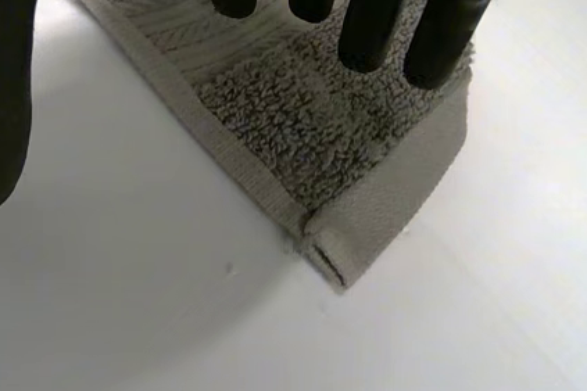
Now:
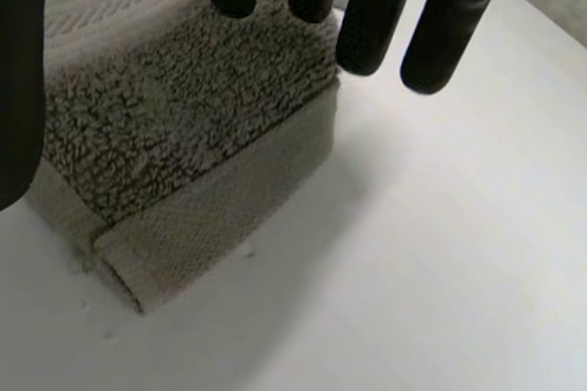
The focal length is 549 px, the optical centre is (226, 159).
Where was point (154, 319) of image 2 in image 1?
[352, 294]
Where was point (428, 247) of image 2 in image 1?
[544, 223]
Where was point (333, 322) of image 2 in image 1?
[477, 291]
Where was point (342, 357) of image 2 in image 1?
[487, 321]
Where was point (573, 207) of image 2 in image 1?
out of view
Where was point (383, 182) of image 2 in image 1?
[503, 162]
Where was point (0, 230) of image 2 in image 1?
[227, 217]
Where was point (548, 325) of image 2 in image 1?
out of view
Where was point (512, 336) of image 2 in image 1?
out of view
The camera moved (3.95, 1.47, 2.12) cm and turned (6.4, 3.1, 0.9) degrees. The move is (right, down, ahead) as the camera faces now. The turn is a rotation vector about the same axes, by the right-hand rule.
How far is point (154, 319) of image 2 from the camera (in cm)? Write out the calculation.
Match in image 1: (352, 294)
Lens distortion: small
Corrected for the turn = (352, 294) rotated by (-6.4, -3.1, -0.9) degrees = (327, 357)
Parallax in x = 327 - 154 = 173 px
Pixels from centre = 327 - 226 = 101 px
Depth = (focal length × move right - pixels from centre × move ahead) / parallax = (549 × 3.95 - 101 × 2.12) / 173 = (2168.55 - 214.12) / 173 = 1954.43 / 173 = 11.3 cm
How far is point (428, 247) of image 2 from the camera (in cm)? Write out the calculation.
Match in image 1: (544, 223)
Lens distortion: small
Corrected for the turn = (544, 223) rotated by (-6.4, -3.1, -0.9) degrees = (512, 279)
Parallax in x = 512 - 428 = 84 px
Pixels from centre = 512 - 226 = 286 px
Depth = (focal length × move right - pixels from centre × move ahead) / parallax = (549 × 3.95 - 286 × 2.12) / 84 = (2168.55 - 606.32) / 84 = 1562.23 / 84 = 18.6 cm
